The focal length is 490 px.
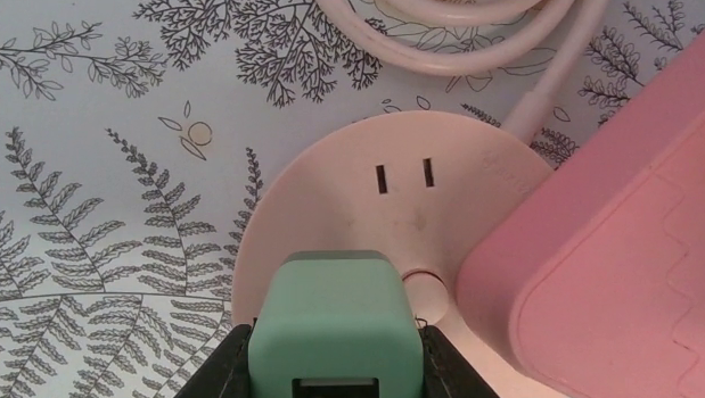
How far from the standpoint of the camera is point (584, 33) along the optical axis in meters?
0.163

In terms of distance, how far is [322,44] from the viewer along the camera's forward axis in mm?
154

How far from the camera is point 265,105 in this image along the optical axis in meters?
0.153

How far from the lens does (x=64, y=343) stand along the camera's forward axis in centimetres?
14.9

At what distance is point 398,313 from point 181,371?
0.102m

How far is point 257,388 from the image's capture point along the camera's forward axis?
0.251 ft

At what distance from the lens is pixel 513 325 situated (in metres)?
0.105

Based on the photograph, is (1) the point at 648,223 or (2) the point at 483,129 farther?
(2) the point at 483,129

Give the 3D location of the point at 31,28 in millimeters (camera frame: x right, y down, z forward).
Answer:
(-98, -52, 141)

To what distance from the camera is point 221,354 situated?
0.078m

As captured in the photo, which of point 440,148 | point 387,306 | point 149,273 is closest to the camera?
point 387,306

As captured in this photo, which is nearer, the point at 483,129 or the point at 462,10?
the point at 483,129

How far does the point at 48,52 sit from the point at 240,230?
0.262 ft

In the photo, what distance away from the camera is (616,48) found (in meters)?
0.168

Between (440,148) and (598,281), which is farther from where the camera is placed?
(440,148)

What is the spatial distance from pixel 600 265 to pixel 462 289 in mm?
33

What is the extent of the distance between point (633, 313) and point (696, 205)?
2.6 cm

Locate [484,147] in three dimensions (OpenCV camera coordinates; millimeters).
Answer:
(35, -14, 131)

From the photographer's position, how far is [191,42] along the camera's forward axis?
0.148 m

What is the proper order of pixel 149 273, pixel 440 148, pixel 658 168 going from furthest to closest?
1. pixel 149 273
2. pixel 440 148
3. pixel 658 168

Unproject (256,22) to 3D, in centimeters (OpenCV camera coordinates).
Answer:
(-3.0, -5.6, 15.1)

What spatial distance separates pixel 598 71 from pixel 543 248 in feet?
0.295

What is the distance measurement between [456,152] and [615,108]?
2.99 inches
